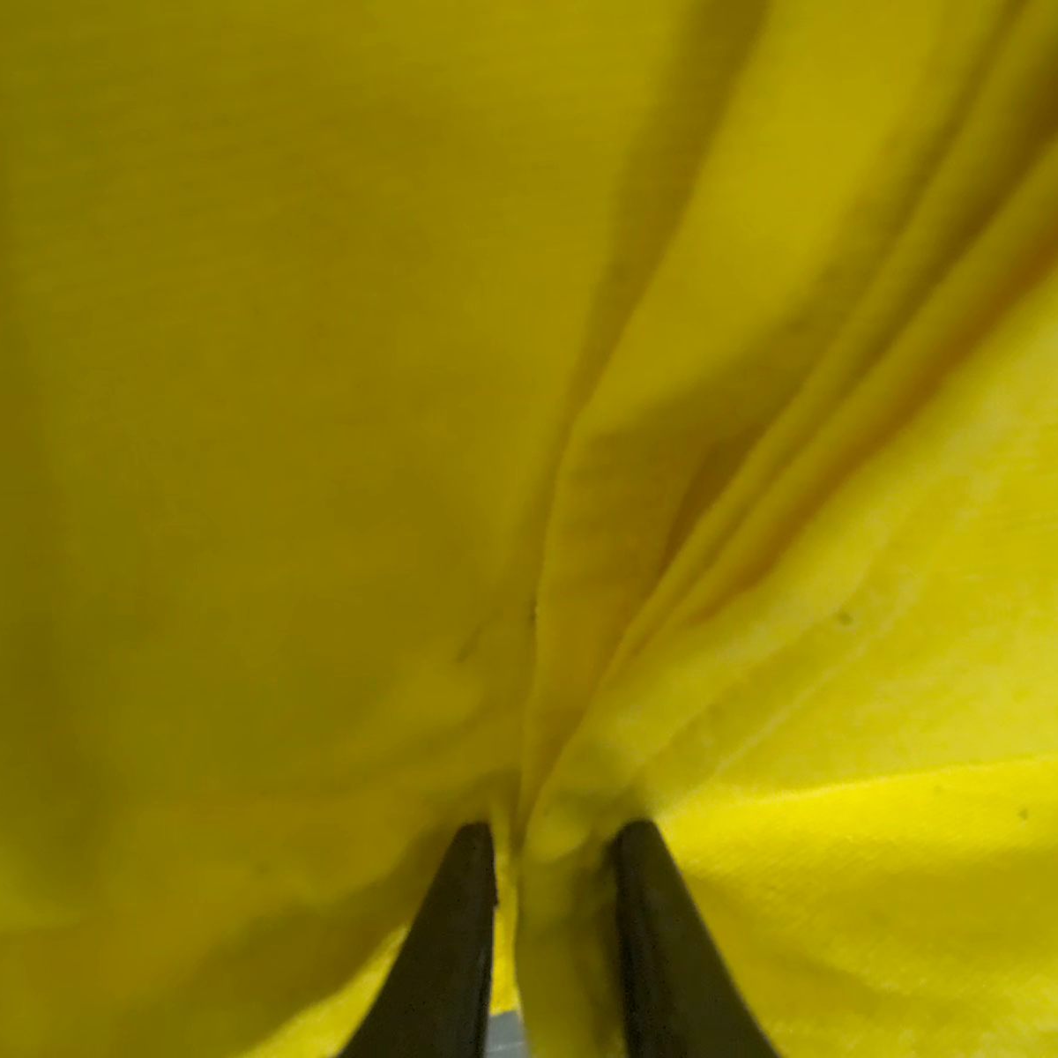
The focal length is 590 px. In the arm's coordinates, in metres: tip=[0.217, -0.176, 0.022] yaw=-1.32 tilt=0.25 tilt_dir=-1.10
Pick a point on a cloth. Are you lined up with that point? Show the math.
Cloth: pixel (364, 424)
Spot straight below the gripper: (538, 857)
Error right in the image ≈ -0.020 m
Error up in the image ≈ 0.065 m
Image right, in the arm's axes = (cos(yaw), sin(yaw)) = (cos(-1.32), sin(-1.32)) = (0.248, -0.969)
Image up, in the arm's axes = (-sin(yaw), cos(yaw)) = (0.969, 0.248)
Move = error right * image right + error up * image up = -0.020 * (0.248, -0.969) + 0.065 * (0.969, 0.248) = (0.058, 0.036) m
Goal = tip + move = (0.217, -0.176) + (0.058, 0.036) = (0.275, -0.140) m
Length of the move = sqrt(0.058^2 + 0.036^2) = 0.068 m
Lined up (within 0.02 m)? 0.068 >= 0.02, so no
